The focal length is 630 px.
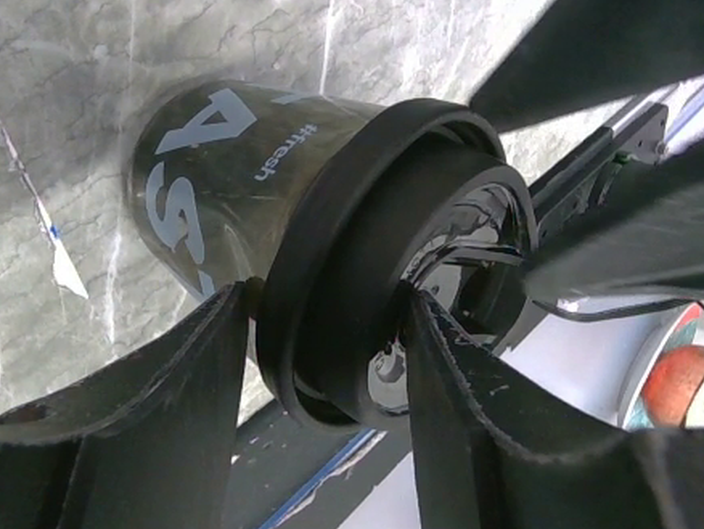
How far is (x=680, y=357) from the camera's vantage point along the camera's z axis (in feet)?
2.55

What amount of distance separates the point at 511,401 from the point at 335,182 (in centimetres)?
5.8

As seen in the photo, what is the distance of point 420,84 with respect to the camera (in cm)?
28.2

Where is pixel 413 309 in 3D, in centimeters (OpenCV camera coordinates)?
(1.2, 0.9, 12.7)

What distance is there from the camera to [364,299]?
0.409ft

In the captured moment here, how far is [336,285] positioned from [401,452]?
0.30m

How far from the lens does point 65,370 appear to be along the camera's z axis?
0.21 metres

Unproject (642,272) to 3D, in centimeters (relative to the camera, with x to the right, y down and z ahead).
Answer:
(6.3, 0.2, 13.6)

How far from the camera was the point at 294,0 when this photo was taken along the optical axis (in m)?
0.21

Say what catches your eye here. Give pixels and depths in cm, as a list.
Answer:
- cup (222, 182): 15.1 cm

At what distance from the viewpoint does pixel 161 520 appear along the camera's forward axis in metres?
0.08

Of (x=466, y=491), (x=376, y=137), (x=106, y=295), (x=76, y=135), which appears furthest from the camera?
(x=106, y=295)

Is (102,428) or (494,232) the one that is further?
(494,232)

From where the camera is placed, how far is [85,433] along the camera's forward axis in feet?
0.21

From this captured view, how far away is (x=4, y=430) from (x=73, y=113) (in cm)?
13.3

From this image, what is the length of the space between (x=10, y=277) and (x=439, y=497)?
0.15 m

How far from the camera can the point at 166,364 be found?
0.312 ft

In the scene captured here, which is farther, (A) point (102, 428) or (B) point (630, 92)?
(B) point (630, 92)
